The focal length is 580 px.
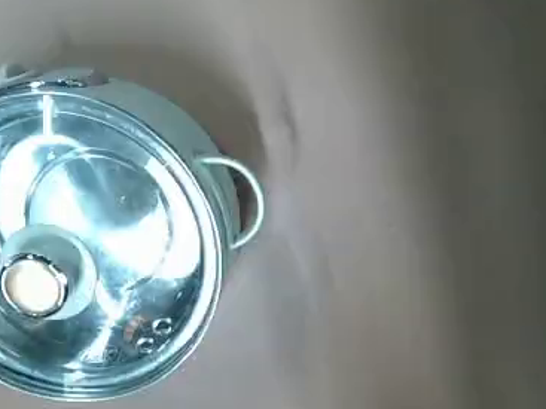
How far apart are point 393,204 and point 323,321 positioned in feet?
0.448

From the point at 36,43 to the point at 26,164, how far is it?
0.111m

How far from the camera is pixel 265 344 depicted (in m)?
0.584

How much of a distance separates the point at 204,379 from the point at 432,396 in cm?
24.0

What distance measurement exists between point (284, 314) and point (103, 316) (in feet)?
0.607

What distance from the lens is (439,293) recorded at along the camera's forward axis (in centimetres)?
56.8

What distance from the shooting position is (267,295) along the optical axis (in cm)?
57.2

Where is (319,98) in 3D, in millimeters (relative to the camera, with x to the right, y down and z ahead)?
(41, -93, 529)

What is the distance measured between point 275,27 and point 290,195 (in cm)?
14.9

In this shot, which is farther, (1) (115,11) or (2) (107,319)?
(1) (115,11)

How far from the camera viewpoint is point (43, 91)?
0.426 meters

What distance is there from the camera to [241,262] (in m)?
0.565

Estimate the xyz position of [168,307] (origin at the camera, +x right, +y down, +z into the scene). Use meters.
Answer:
(-0.086, 0.085, 0.469)

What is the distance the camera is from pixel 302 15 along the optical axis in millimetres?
515

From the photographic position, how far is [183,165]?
422mm

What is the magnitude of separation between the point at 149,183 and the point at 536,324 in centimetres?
40.3

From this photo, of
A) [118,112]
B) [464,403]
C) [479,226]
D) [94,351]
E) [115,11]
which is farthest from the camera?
[464,403]

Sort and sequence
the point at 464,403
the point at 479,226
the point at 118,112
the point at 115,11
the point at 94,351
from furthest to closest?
the point at 464,403, the point at 479,226, the point at 115,11, the point at 94,351, the point at 118,112

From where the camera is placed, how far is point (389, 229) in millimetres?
554

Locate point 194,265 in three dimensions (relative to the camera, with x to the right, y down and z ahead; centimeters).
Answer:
(-6.9, 5.4, 50.5)

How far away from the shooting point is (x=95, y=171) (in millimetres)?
513

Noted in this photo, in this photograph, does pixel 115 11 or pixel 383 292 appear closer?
pixel 115 11

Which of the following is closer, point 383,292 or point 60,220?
point 60,220
